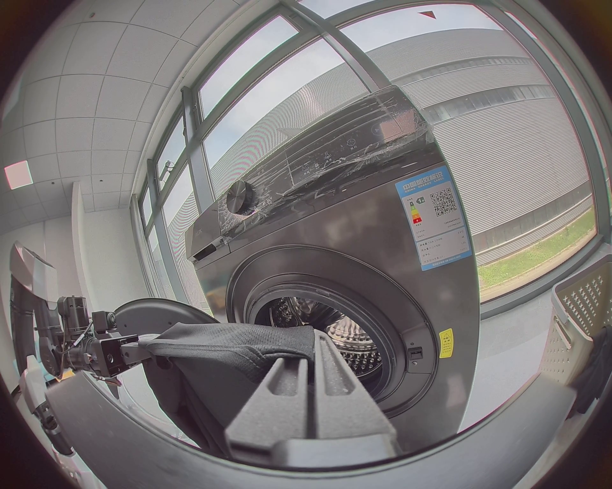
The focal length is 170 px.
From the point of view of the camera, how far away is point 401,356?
21.0 centimetres

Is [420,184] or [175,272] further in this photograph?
[175,272]

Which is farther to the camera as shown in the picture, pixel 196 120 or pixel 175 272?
pixel 175 272

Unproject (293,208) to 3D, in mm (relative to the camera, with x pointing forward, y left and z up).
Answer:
(232, 20, 52)

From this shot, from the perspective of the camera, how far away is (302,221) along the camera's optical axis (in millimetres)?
234

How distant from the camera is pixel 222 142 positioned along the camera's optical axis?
123.9cm

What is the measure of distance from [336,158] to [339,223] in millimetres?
83

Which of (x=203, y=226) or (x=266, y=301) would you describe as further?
(x=203, y=226)

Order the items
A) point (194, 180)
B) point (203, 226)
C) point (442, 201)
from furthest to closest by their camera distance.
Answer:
point (194, 180) → point (203, 226) → point (442, 201)

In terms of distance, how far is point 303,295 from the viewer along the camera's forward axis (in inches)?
10.31

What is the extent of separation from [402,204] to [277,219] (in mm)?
174

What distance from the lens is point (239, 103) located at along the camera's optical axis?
1.09m

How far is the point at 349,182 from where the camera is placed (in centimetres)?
19.3

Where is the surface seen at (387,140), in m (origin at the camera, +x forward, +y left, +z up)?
(0.159, -0.091, 0.118)

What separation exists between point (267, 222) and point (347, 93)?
1.01 meters

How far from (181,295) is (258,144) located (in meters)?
2.30

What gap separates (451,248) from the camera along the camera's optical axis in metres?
0.16

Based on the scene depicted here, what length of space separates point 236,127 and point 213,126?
1.127ft

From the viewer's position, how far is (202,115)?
1290 mm

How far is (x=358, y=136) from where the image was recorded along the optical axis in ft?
0.57

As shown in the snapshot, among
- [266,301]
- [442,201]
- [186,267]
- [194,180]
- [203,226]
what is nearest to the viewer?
[442,201]

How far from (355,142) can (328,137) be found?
39mm

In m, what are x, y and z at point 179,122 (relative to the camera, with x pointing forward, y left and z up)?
(1.495, 1.644, 1.581)
